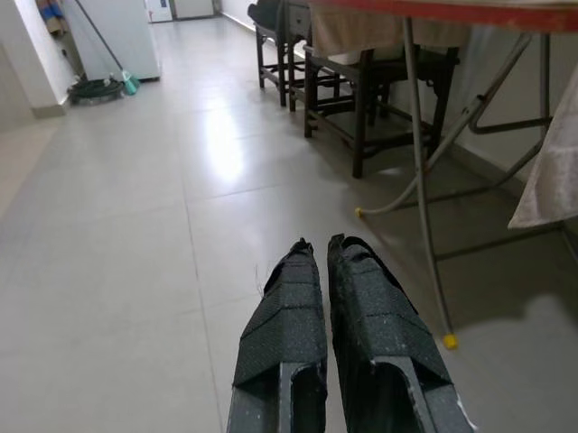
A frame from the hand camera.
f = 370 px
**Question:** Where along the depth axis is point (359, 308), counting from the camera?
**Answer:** It's about 6.8 cm away.

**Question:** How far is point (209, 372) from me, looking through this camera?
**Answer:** Its depth is about 84.9 cm.

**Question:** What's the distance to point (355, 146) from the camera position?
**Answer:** Approximately 145.5 cm.

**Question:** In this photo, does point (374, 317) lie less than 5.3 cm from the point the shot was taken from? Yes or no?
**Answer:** no

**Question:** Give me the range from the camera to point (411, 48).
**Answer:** Maybe 85.4 cm.

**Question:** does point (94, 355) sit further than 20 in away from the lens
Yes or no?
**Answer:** yes

